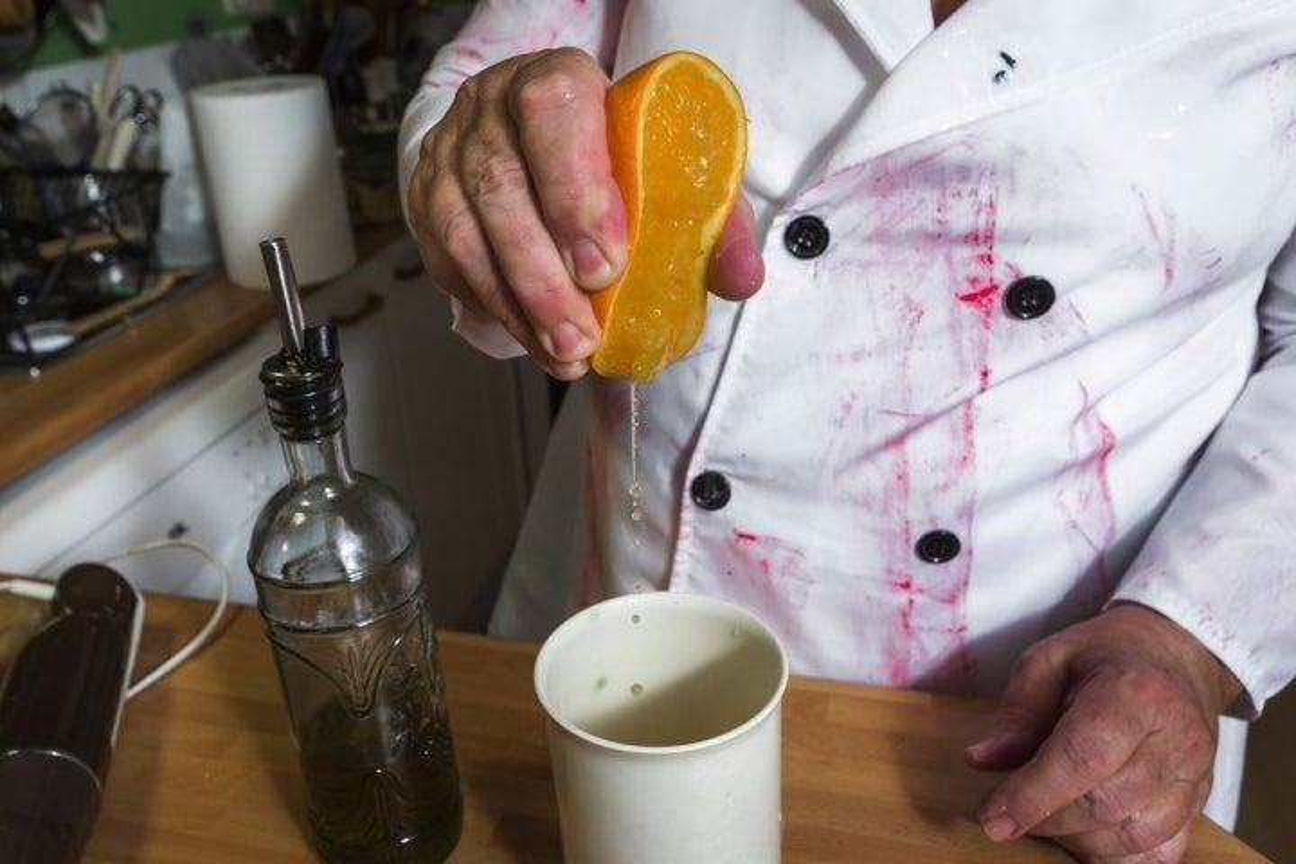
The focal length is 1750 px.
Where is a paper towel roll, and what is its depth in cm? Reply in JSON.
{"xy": [274, 175], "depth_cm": 142.6}
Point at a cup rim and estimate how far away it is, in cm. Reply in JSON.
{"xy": [657, 600], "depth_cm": 68.4}
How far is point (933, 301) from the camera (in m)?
0.822
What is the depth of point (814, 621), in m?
0.885
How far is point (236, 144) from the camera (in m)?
1.404
